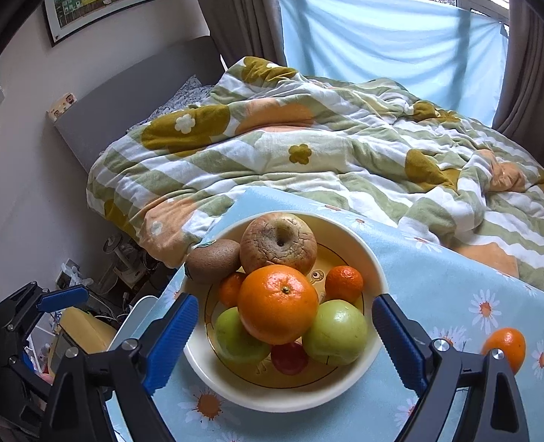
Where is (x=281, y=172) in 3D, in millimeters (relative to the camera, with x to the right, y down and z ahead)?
(27, -139, 642)

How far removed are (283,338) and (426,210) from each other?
391 millimetres

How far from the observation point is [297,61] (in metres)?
1.216

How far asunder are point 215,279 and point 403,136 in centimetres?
78.1

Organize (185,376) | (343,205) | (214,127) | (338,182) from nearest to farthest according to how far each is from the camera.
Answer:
(185,376) < (343,205) < (338,182) < (214,127)

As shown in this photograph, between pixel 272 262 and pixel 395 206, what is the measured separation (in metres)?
0.426

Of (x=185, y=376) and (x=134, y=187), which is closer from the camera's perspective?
(x=185, y=376)

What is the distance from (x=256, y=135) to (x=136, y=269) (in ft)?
2.864

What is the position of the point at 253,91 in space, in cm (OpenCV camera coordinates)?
(-8.2, -54.0, 84.5)

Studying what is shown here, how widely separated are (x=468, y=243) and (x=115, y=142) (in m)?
1.200

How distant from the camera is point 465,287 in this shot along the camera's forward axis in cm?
18.5

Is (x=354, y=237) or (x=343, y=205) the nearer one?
(x=354, y=237)

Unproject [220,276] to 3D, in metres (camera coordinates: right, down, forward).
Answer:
(-0.048, 0.051, 0.204)

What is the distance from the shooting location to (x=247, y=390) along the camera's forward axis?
6.20 inches

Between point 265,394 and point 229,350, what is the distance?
0.052m

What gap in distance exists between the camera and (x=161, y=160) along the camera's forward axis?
0.721 meters

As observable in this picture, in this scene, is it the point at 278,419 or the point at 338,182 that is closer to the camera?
the point at 278,419

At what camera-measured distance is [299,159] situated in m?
0.628

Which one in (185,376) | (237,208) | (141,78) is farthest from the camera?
(141,78)

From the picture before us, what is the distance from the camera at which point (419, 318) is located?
182 millimetres

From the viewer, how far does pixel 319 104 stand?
0.703 meters

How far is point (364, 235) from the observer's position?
0.257m

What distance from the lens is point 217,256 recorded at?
20.6 cm
